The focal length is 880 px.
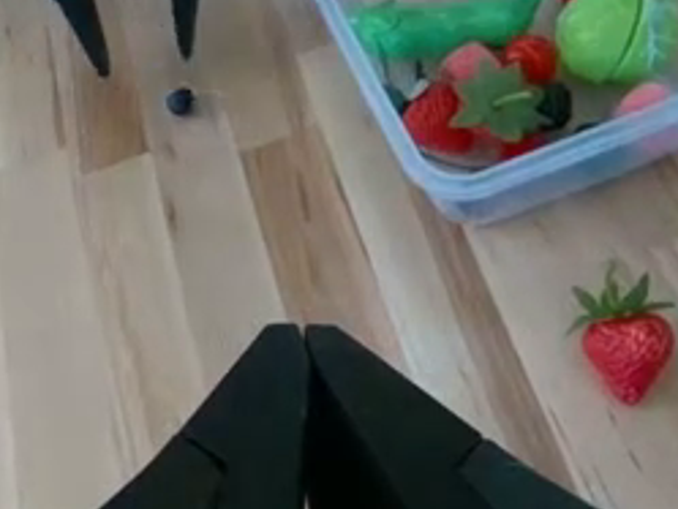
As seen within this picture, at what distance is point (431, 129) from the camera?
0.398 m

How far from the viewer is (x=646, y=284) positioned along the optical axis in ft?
1.222

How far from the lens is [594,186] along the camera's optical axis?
16.01 inches

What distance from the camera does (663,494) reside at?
1.133 feet

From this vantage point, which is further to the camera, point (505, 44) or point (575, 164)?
point (505, 44)

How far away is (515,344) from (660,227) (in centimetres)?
8.2

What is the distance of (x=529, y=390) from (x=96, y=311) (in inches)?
7.80

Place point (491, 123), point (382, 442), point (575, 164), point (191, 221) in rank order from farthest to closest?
point (191, 221) > point (491, 123) > point (575, 164) > point (382, 442)

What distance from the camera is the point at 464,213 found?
381 millimetres

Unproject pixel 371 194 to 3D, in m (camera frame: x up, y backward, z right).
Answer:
(0.029, -0.421, 0.014)

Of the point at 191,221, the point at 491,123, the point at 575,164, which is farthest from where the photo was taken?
the point at 191,221

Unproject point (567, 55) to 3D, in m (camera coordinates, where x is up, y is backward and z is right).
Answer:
(0.090, -0.409, 0.102)

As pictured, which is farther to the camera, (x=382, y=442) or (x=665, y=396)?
(x=665, y=396)

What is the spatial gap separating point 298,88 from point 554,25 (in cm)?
13.1

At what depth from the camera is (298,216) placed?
0.421 m

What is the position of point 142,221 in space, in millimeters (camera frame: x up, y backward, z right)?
(16, -432, -99)

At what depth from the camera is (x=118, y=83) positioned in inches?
18.75

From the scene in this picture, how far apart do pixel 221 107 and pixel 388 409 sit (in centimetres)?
39.4

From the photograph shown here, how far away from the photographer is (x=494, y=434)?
14.25 inches

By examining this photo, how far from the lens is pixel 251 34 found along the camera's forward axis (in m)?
0.480

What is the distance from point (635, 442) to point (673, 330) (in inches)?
1.78

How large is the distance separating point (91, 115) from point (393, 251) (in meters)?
0.187

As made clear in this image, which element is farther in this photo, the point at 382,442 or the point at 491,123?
the point at 491,123
